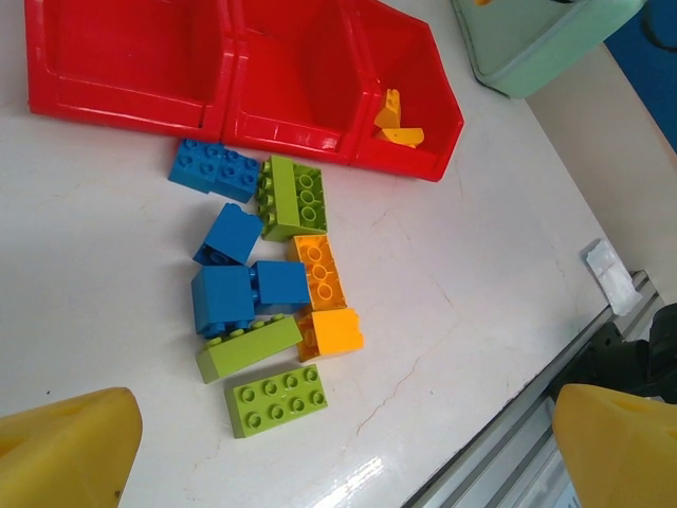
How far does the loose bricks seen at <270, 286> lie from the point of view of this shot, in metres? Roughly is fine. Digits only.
0.29

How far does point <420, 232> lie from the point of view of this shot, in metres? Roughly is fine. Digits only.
0.44

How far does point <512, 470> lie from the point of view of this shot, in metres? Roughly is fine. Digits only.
0.39

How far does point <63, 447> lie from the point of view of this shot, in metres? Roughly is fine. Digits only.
0.07

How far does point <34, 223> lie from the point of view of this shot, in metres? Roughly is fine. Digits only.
0.26

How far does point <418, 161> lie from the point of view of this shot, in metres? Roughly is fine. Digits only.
0.42

